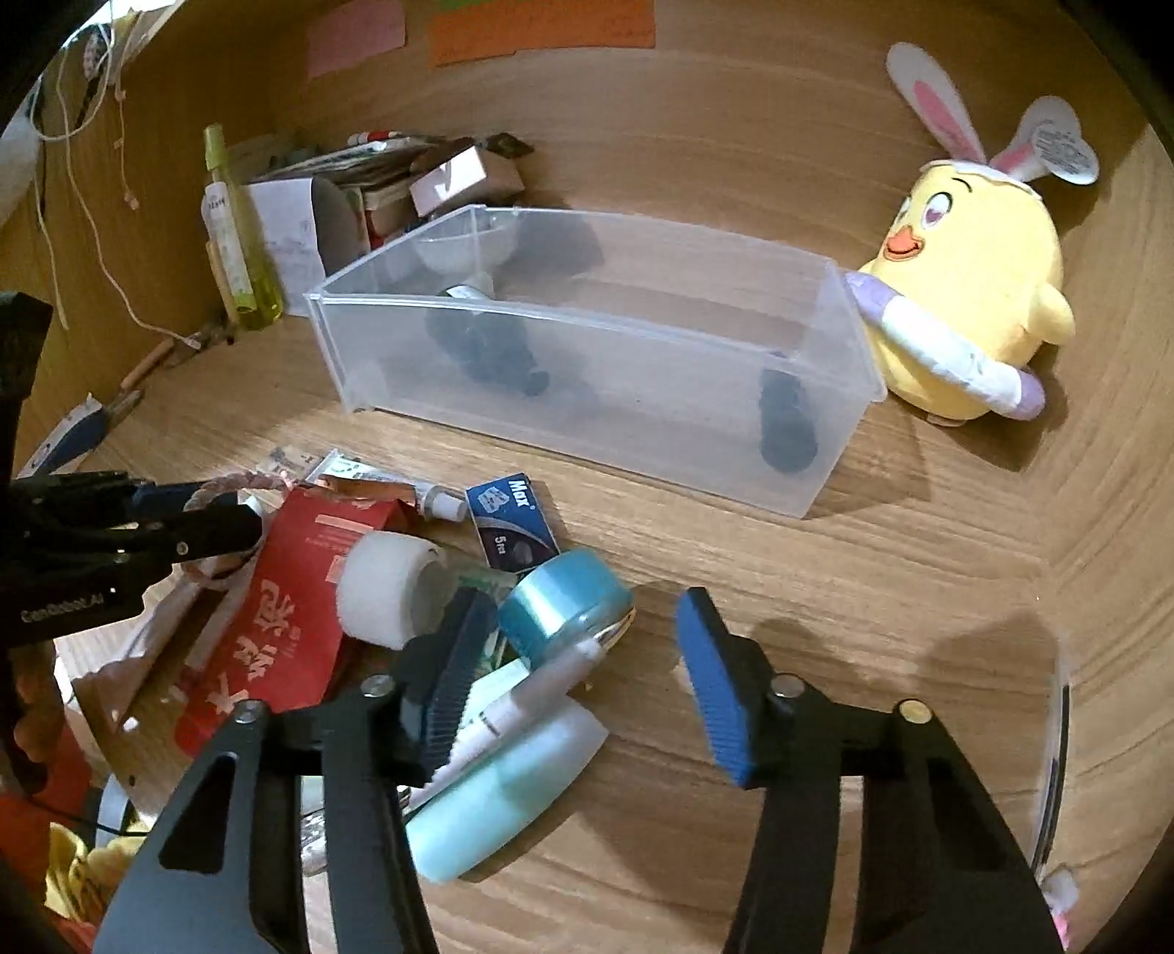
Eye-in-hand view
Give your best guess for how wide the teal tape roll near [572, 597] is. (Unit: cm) 2.4 centimeters or so.
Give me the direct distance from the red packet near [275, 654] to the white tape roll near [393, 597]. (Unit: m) That's roughly 0.058 meters.
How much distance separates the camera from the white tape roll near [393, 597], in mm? Around 123 millimeters.
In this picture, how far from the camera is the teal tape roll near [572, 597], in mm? 124 millimeters, roughly.
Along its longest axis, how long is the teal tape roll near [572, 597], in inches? Estimated 1.5 inches.
